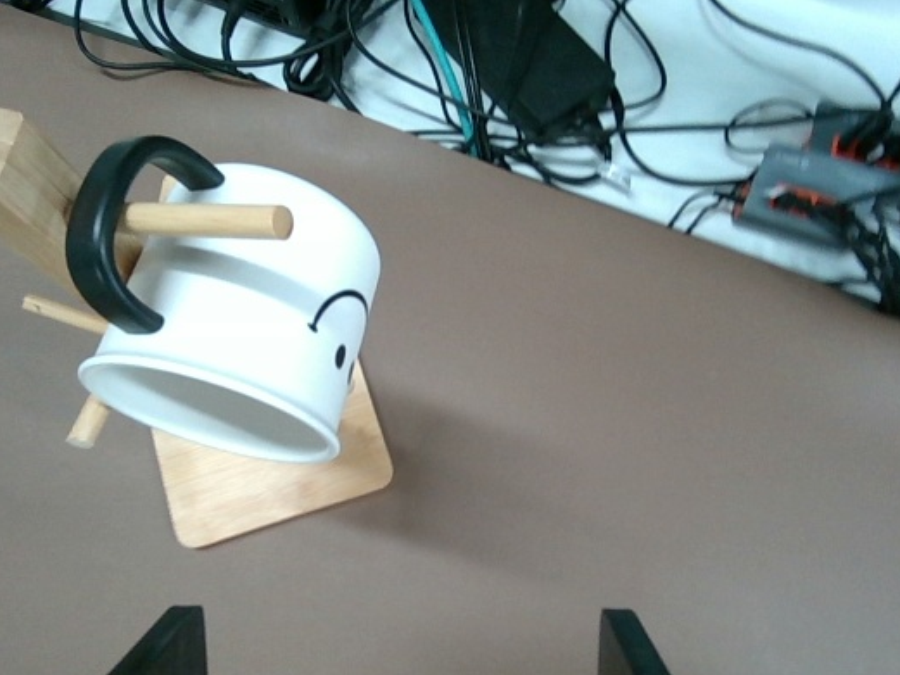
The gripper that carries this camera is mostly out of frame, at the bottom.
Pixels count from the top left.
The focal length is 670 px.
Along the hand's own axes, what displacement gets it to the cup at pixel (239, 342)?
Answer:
56 mm left; 73 mm up; 58 mm forward.
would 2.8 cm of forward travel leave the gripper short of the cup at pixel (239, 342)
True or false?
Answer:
True.
